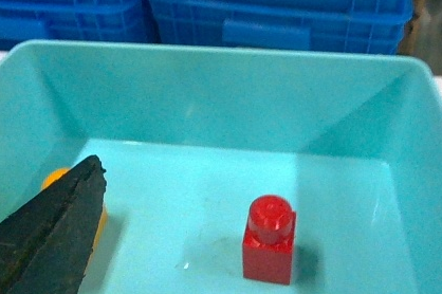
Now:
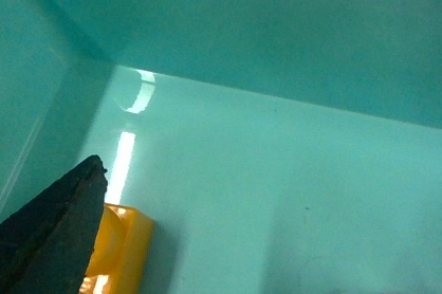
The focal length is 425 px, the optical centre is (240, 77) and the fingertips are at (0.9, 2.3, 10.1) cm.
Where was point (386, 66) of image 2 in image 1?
[256, 110]
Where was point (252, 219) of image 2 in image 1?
[171, 208]
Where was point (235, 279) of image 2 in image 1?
[158, 239]
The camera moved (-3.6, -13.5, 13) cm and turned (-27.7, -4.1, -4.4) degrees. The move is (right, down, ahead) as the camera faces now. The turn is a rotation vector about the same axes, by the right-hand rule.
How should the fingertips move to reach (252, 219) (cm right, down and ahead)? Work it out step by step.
In image 1: (171, 208)
Lens distortion: small
Without the rotation = (171, 208) rotated by (27.7, 4.1, 4.4) degrees = (202, -7)
Shift in y = -7 - 219 = -226 px
Pixels from centre = -7 - 77 = -84 px
Depth = (focal length * move down - pixels from centre * move ahead) / shift = (425 * (-13.5) - (-84) * 13) / (-226) = (-5737.5 - (-1092)) / (-226) = -4645.5 / (-226) = 20.6 cm
Right of the camera = (x - centre x) * depth / focal length = (252 - 240) * 20.6 / 425 = 0.6 cm
Down from the camera = (y - centre y) * depth / focal length = (219 - 77) * 20.6 / 425 = 6.9 cm
From the fingertips = (right, down, depth) - fingertips = (0.6, 6.9, 20.6) - (0.9, 2.3, 10.1) = (-0.3, 4.6, 10.5) cm
Between the fingers? no
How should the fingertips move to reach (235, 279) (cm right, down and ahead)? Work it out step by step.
In image 1: (158, 239)
Lens distortion: small
Without the rotation = (158, 239) rotated by (27.7, 4.1, 4.4) degrees = (190, 20)
Shift in y = 20 - 279 = -259 px
Pixels from centre = 20 - 77 = -57 px
Depth = (focal length * move down - pixels from centre * move ahead) / shift = (425 * (-13.5) - (-57) * 13) / (-259) = (-5737.5 - (-741)) / (-259) = -4996.5 / (-259) = 19.3 cm
Right of the camera = (x - centre x) * depth / focal length = (235 - 240) * 19.3 / 425 = -0.2 cm
Down from the camera = (y - centre y) * depth / focal length = (279 - 77) * 19.3 / 425 = 9.2 cm
From the fingertips = (right, down, depth) - fingertips = (-0.2, 9.2, 19.3) - (0.9, 2.3, 10.1) = (-1.1, 6.9, 9.2) cm
Between the fingers? no
